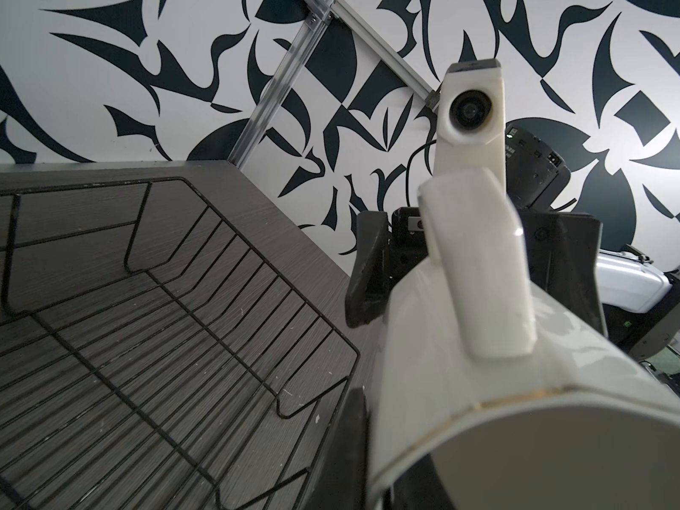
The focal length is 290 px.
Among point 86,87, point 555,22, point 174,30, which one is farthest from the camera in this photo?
point 555,22

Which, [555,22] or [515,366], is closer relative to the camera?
[515,366]

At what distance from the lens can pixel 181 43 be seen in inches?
19.73

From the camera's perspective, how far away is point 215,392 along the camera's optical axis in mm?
373

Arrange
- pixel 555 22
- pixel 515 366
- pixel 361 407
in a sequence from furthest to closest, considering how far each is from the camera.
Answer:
pixel 555 22
pixel 361 407
pixel 515 366

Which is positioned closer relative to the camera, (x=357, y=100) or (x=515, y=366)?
(x=515, y=366)

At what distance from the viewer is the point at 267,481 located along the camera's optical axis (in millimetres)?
341

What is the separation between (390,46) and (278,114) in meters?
0.33

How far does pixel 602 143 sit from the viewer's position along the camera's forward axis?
559 millimetres

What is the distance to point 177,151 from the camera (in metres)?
0.66

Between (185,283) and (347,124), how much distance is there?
515 mm

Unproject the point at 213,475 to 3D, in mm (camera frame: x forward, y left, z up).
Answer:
(318, 126, -210)

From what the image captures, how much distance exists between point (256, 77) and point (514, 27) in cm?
59.2

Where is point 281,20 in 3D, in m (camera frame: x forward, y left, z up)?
(0.620, 0.124, 0.477)

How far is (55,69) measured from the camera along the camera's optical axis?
1.334 feet

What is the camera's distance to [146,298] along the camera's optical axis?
0.40 meters

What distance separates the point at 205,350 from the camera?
40.0 centimetres

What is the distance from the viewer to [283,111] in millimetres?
776

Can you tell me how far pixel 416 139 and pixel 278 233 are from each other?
1.324 ft

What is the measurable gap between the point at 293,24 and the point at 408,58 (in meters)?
0.28

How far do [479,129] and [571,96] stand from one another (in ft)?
2.15

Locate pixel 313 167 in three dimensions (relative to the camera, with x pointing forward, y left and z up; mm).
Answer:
(793, 68, 228)

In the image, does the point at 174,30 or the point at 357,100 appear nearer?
the point at 174,30
